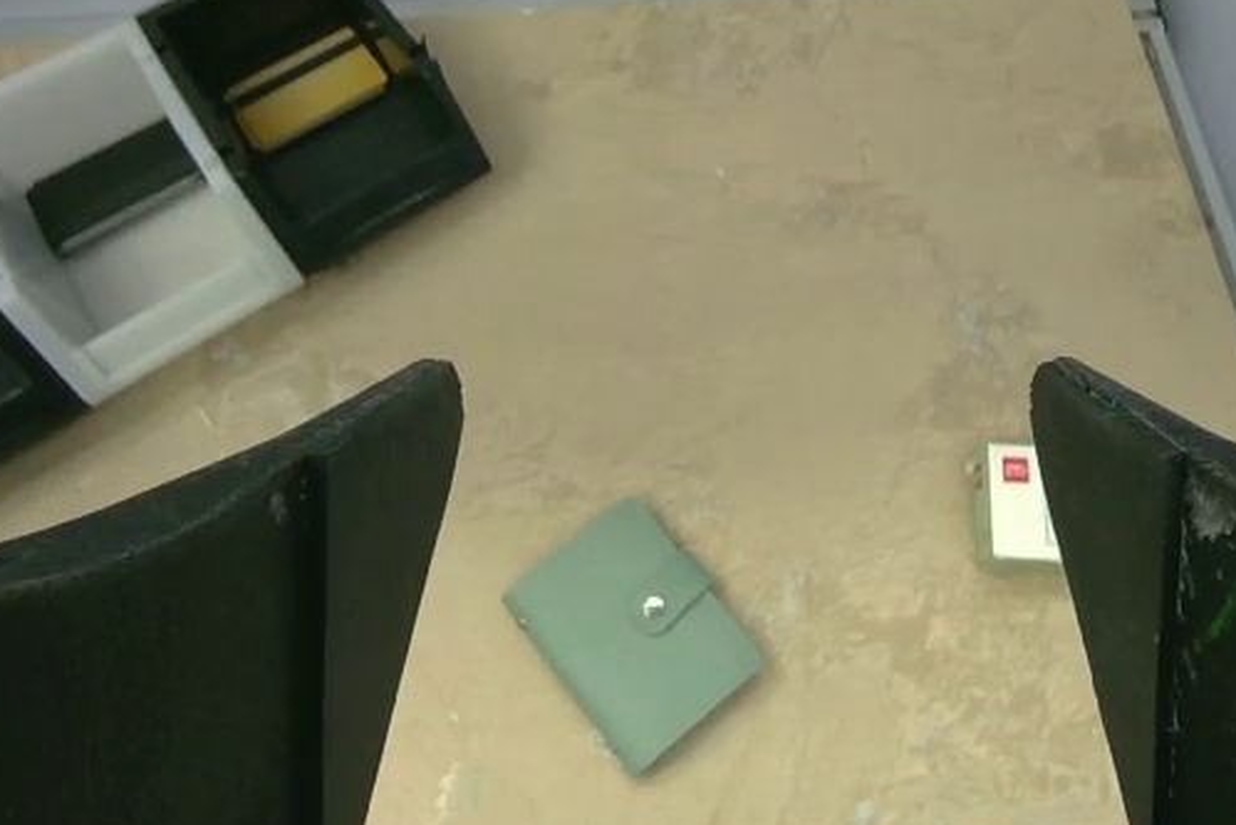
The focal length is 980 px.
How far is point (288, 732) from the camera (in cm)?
9.5
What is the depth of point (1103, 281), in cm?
56.2
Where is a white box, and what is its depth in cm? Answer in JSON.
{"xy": [1016, 506], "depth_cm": 46.3}
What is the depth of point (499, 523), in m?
0.496
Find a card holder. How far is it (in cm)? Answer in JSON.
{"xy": [635, 632], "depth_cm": 45.4}
